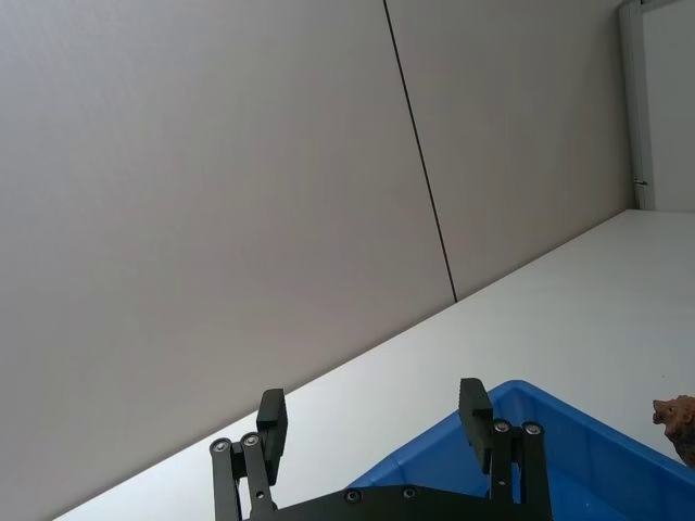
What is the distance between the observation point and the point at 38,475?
0.42 m

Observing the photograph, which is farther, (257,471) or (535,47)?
(535,47)

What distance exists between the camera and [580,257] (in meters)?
0.67

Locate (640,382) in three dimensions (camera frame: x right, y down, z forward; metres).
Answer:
(0.275, 0.122, 0.400)

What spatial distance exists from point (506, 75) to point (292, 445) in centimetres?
57.4

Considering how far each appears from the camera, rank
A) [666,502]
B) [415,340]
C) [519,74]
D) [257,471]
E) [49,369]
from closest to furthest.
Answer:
[257,471], [666,502], [49,369], [415,340], [519,74]

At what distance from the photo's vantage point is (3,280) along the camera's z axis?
15.22 inches

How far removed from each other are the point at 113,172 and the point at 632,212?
0.83 meters

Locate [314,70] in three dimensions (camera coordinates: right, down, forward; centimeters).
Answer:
(-4.1, -21.8, 50.6)

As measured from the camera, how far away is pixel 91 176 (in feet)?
1.36

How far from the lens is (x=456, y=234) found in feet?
2.07

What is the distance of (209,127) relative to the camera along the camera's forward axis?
18.14 inches

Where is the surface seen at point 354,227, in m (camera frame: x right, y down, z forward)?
(0.007, -0.034, 0.554)

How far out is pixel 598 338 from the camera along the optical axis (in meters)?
0.48

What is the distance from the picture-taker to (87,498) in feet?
1.46

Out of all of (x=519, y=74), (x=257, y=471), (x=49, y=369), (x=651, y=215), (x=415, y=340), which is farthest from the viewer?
(x=651, y=215)

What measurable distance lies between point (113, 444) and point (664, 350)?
1.906 ft

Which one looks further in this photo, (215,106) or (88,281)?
(215,106)

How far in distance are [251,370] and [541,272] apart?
0.45 metres

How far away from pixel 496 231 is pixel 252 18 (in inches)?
17.72

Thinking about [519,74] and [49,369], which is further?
[519,74]

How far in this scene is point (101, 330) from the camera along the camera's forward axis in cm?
43.0

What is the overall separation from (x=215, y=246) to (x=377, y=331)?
9.84 inches
